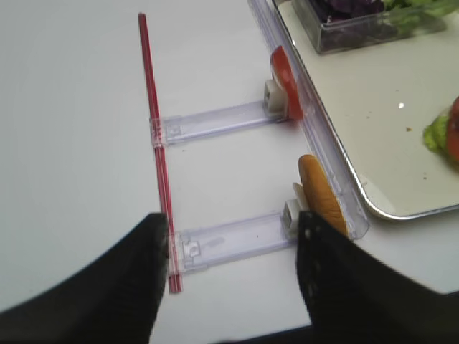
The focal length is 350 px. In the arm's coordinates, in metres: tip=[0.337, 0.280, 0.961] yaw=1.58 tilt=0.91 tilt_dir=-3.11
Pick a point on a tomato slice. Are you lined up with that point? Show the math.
Tomato slice: pixel (280, 60)
Going straight down, the gripper lands at: (237, 314)
Gap right in the image ≈ 0.051 m
Gap up in the image ≈ 0.236 m
Image right, in the arm's axes = (cos(yaw), sin(yaw)) = (cos(1.58), sin(1.58)) = (-0.009, 1.000)
Image up, in the arm's axes = (-sin(yaw), cos(yaw)) = (-1.000, -0.009)
Move = gap right · image right + gap up · image up = 0.051 · (-0.009, 1.000) + 0.236 · (-1.000, -0.009) = (-0.236, 0.049) m
Goal = tip + move = (0.337, 0.280) + (-0.236, 0.049) = (0.101, 0.329) m
Distance to move = √((-0.236)² + 0.049²) = 0.241 m
Lined up (within 0.02 m)? 0.241 ≥ 0.02, so no
